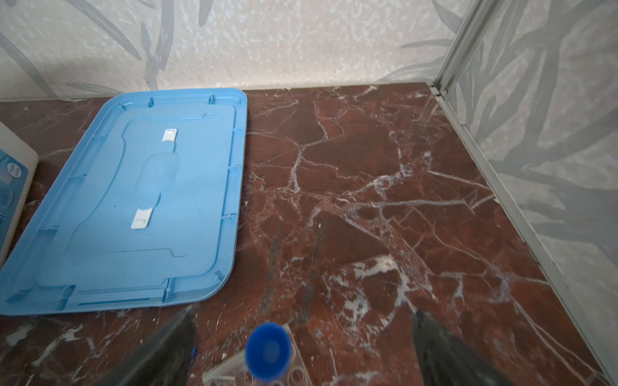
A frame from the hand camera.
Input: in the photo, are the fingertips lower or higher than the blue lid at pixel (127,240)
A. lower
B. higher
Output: A.
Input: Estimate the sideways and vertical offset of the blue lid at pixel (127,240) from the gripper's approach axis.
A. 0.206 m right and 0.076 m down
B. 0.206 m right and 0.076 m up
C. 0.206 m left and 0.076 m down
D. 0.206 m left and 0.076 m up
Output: C.
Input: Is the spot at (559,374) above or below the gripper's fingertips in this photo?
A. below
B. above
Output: A.
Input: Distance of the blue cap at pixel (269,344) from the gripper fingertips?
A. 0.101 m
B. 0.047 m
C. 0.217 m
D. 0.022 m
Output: D.
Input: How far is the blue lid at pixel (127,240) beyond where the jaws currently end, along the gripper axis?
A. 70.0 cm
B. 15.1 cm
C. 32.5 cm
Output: B.
